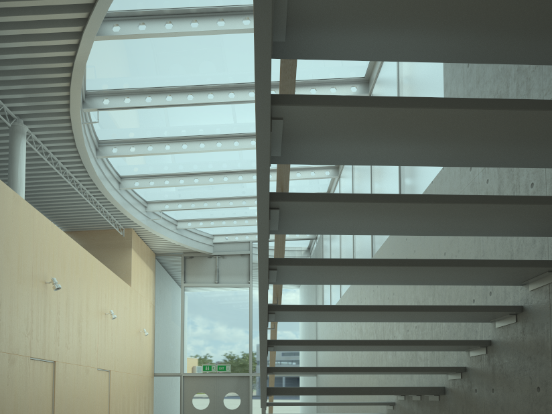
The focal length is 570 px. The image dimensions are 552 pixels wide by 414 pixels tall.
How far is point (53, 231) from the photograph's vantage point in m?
8.87

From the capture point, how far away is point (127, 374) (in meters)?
12.8

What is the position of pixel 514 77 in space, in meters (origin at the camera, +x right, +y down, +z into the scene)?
(1.46, -0.76, 3.78)

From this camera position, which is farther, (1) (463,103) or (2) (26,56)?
(2) (26,56)

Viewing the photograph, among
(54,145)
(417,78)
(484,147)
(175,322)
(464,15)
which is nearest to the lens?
(464,15)

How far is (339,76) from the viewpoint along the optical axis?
900 centimetres

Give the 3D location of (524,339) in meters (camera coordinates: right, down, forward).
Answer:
(1.46, 0.76, 3.24)

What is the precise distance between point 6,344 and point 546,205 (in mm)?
6486

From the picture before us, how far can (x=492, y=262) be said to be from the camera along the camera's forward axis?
2.89 meters

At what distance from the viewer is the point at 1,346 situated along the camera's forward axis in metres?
6.76

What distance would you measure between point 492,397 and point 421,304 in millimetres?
1892

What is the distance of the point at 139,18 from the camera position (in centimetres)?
737

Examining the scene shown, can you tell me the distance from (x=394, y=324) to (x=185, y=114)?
16.7ft

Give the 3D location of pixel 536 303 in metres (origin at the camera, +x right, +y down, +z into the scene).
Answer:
(1.47, 0.53, 3.14)

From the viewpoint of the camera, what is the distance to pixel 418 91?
6.27m

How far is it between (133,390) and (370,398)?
7518mm

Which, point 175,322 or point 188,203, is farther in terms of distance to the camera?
point 175,322

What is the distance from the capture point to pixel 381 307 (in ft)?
10.8

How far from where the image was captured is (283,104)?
6.71ft

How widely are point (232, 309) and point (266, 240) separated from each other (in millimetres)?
14250

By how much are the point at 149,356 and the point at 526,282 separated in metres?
13.6

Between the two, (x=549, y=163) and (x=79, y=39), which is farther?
(x=79, y=39)

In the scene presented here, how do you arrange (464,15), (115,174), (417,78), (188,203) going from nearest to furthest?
(464,15) → (417,78) → (115,174) → (188,203)
